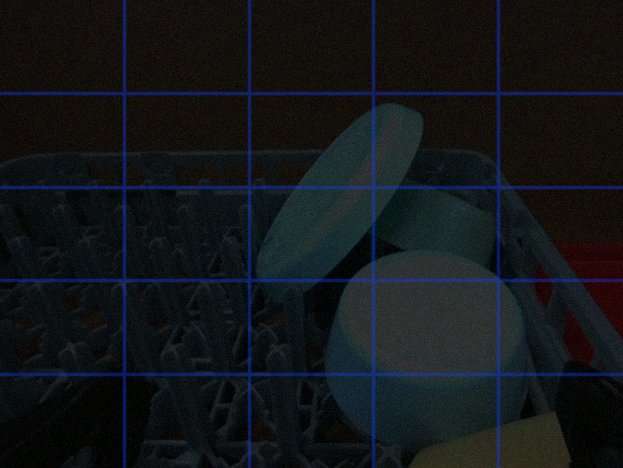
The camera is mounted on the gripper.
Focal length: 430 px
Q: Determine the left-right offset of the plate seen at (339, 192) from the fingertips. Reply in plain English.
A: Close to 0.9 centimeters to the left.
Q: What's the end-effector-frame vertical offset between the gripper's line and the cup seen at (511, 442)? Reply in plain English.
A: Roughly 7.3 centimeters down.
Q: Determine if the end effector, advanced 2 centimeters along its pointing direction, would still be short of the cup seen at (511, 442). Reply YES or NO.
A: YES.
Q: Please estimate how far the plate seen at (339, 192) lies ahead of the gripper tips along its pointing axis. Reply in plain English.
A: 18.0 centimeters forward.
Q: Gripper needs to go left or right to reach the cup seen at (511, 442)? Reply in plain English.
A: Confirmed: right.
